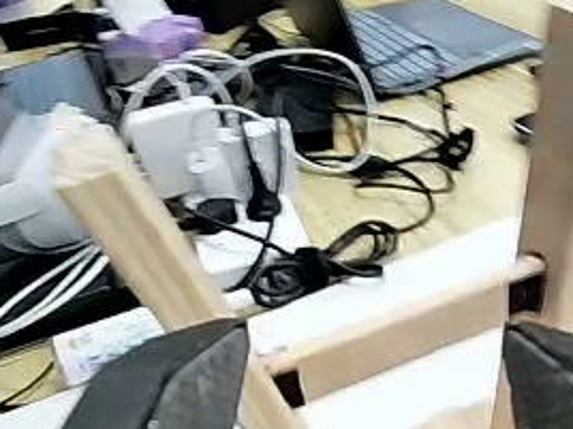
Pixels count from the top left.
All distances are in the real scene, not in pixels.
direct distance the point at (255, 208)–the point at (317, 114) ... 209 mm
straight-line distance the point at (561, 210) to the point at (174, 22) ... 878 mm
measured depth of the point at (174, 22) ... 1032 mm
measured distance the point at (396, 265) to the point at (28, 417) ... 281 mm
